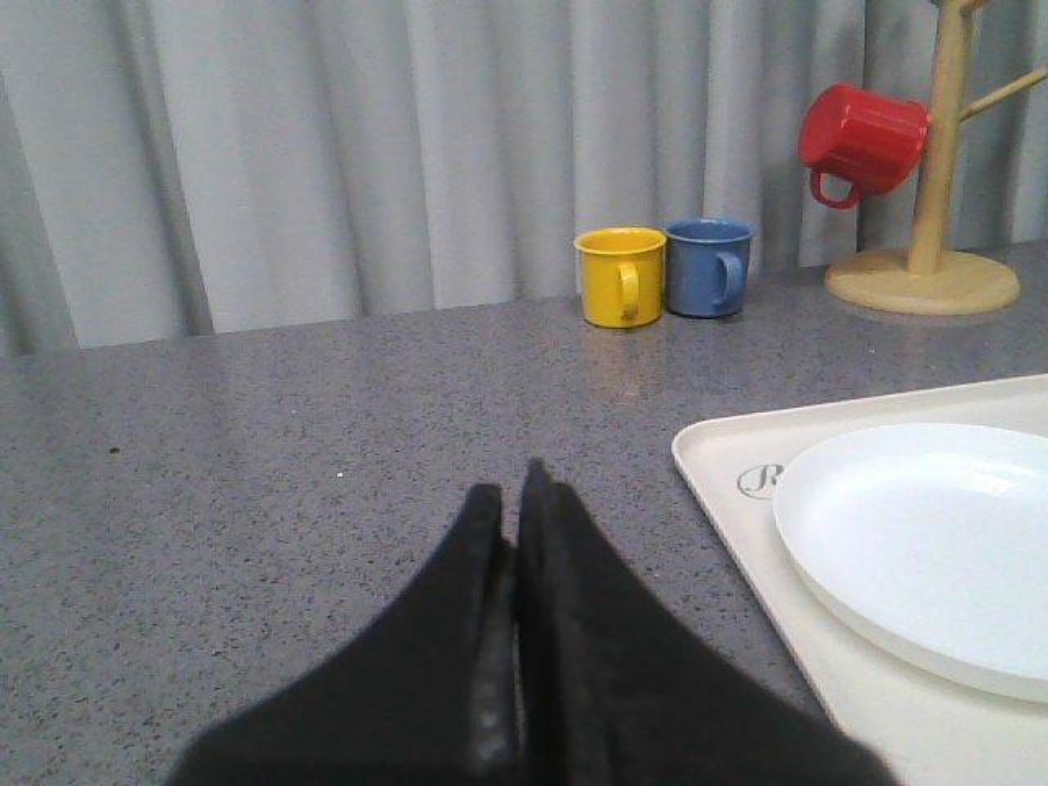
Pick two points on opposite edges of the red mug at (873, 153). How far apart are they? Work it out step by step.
Real size ~ 9.0 cm
Edge pixels: (801, 135), (913, 164)
Apparent size = sqrt((913 - 801)**2 + (164 - 135)**2) = 116 px
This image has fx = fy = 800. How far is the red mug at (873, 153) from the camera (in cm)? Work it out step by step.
Distance = focal length * real size / apparent size = 800 * 9.0 / 116 = 62.1 cm
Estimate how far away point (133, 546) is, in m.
0.430
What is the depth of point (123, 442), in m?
0.542
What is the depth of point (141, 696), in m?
0.331
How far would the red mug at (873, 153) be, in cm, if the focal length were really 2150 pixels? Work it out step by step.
Distance = focal length * real size / apparent size = 2150 * 9.0 / 116 = 166.8 cm
